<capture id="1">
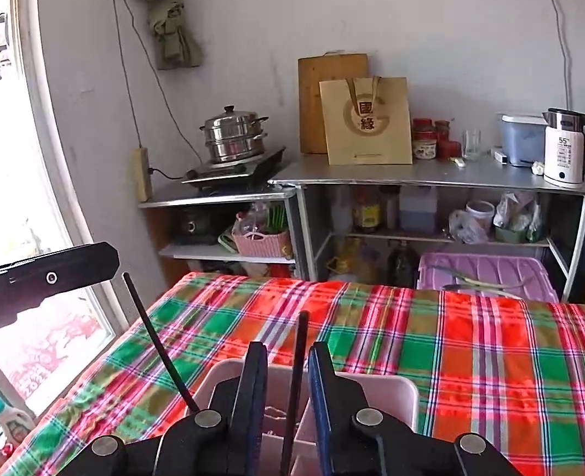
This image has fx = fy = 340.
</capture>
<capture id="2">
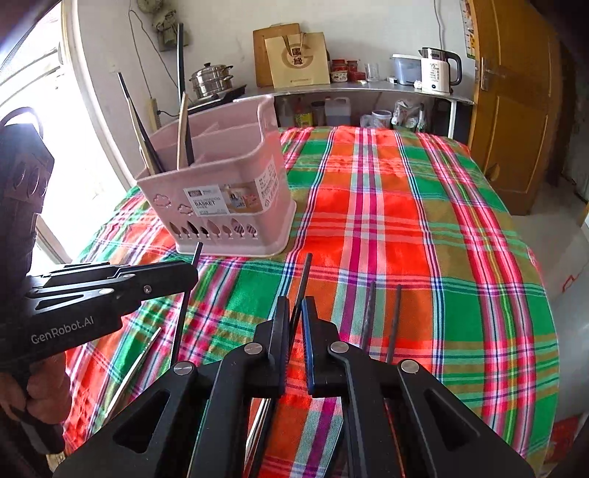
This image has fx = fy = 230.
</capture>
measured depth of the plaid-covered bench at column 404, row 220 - 232mm
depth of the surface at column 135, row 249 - 279mm
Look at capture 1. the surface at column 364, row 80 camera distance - 1070mm
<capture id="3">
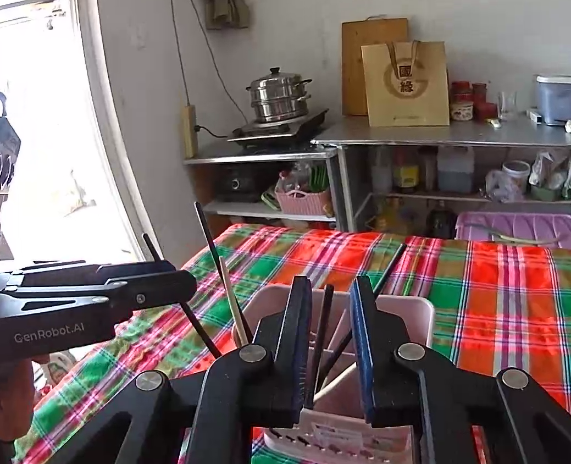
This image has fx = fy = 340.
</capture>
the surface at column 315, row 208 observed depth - 1305mm
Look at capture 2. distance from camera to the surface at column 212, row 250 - 246mm
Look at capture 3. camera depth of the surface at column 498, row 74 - 1093mm
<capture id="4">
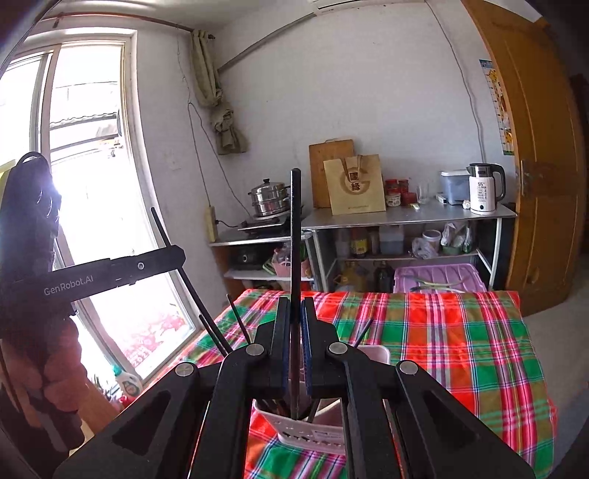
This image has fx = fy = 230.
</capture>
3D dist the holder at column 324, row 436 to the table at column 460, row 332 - 336mm
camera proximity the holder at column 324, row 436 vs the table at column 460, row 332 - the holder
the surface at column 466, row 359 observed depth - 276mm
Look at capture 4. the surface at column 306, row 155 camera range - 1497mm
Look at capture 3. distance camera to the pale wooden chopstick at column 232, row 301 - 261mm
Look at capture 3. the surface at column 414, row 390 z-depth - 69mm
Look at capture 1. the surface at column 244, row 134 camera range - 1296mm
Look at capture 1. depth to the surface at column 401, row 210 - 1365mm
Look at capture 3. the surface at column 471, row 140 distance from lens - 929mm
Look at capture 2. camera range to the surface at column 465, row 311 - 147mm
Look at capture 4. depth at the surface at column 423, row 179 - 1227mm
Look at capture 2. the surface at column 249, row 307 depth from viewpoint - 195mm
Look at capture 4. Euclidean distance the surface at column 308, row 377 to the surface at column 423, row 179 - 1503mm
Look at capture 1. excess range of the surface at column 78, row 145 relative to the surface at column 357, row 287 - 545mm
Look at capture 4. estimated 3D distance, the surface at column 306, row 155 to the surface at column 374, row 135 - 497mm
